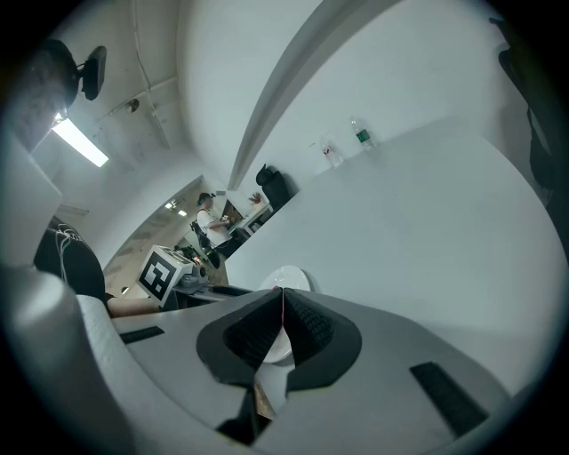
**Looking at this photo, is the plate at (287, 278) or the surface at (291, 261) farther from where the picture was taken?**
surface at (291, 261)

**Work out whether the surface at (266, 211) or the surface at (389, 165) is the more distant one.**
surface at (266, 211)

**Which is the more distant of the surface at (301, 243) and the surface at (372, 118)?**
surface at (372, 118)

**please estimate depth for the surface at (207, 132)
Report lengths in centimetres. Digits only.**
149.9

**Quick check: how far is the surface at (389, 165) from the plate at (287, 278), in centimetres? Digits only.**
43.9

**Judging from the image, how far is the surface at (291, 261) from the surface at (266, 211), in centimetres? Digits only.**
179.9

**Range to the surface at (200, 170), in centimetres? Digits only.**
246.8

